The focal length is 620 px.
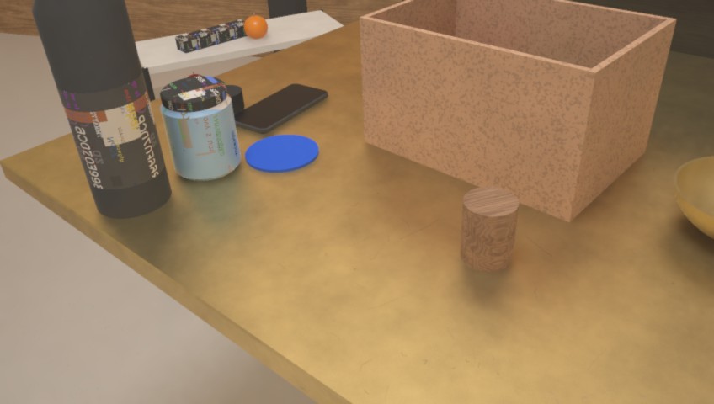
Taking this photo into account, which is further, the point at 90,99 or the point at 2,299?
the point at 2,299

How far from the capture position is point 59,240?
7.026ft

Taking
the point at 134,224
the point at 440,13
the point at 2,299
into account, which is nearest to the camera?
the point at 134,224

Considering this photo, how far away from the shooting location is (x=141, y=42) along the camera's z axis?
1.678m

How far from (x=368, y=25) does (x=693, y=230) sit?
0.428 meters

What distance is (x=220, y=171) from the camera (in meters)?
0.771

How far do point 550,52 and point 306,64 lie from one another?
17.78 inches

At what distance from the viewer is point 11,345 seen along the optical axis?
5.668 ft

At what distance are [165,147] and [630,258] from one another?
603mm

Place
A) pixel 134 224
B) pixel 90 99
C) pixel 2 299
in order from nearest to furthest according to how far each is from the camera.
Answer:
pixel 90 99
pixel 134 224
pixel 2 299

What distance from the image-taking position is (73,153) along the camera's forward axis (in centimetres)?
85.4

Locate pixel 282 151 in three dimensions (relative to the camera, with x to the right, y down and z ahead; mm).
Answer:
(-99, -68, 825)

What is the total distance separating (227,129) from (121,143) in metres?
0.134

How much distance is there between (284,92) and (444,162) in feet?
1.108

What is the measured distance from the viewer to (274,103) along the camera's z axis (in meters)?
0.944

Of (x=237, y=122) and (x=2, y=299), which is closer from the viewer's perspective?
(x=237, y=122)

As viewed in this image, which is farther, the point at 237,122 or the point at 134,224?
the point at 237,122

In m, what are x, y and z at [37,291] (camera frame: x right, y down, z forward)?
(-0.988, 0.277, 1.917)

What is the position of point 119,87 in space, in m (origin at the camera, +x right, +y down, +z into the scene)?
(-0.245, -0.118, 0.639)

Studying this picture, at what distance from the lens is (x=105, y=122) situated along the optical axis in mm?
648

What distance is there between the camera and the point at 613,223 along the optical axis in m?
0.664

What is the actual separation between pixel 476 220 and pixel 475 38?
39.5 cm

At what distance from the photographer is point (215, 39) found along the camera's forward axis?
1.626m
